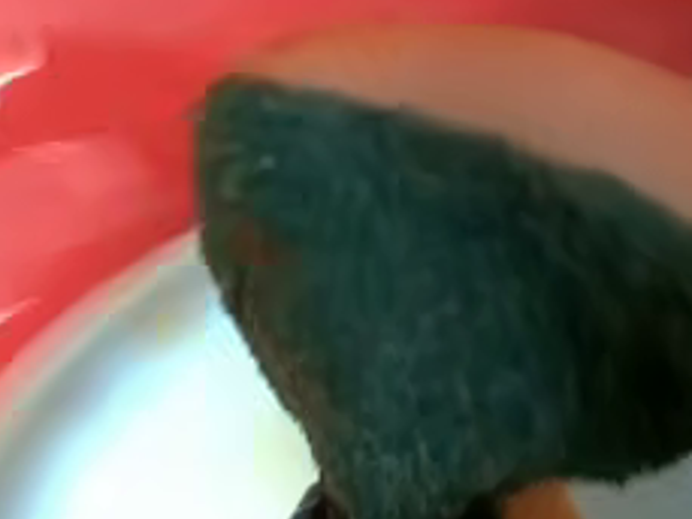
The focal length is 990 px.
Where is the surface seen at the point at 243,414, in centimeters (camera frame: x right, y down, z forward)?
(-1.5, 2.4, 15.4)

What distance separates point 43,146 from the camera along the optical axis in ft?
0.477

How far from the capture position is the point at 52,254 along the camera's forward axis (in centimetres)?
15.0

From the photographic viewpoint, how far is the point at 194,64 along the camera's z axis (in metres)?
0.144

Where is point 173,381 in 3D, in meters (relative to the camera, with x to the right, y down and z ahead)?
(-0.026, 0.018, 0.154)

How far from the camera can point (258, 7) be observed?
143 millimetres

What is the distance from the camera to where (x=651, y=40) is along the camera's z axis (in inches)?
5.89

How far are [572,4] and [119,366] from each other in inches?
3.50

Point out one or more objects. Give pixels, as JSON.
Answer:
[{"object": "sponge", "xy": [491, 291]}]

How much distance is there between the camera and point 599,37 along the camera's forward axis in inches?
5.86

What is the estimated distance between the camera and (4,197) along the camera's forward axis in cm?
14.7

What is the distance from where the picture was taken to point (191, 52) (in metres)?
0.144

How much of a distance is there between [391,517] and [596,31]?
0.310 feet

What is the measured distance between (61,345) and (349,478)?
0.270 ft
